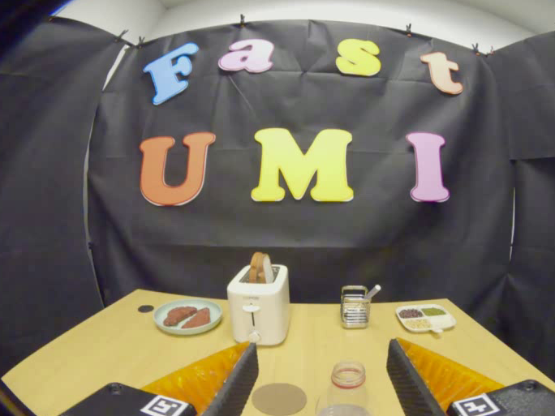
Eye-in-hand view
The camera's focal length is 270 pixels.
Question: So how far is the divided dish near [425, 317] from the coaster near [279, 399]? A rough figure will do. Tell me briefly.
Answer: Straight-line distance, the divided dish near [425, 317] to the coaster near [279, 399]: 48cm.

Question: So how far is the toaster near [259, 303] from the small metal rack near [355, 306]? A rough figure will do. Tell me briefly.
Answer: Straight-line distance, the toaster near [259, 303] to the small metal rack near [355, 306]: 25cm.

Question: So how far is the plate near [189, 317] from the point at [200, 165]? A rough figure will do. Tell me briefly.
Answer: Straight-line distance, the plate near [189, 317] to the point at [200, 165]: 59cm.

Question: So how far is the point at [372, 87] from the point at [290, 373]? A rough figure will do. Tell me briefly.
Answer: Straight-line distance, the point at [372, 87] to the point at [290, 373]: 109cm.

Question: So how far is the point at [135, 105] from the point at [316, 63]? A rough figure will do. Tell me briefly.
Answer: Straight-line distance, the point at [135, 105] to the point at [316, 63]: 80cm.

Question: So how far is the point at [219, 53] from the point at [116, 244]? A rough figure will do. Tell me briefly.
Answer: Straight-line distance, the point at [219, 53] to the point at [116, 244]: 103cm.

